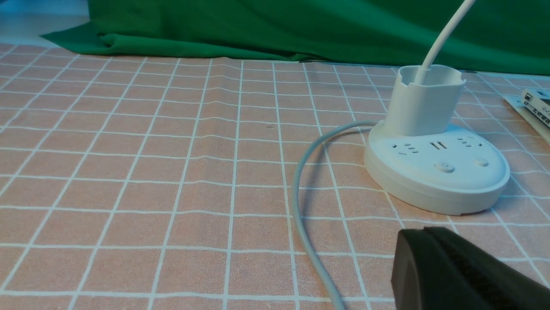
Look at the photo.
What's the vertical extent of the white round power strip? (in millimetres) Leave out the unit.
33
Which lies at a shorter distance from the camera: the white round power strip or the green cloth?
white round power strip
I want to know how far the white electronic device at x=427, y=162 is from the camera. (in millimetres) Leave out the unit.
358
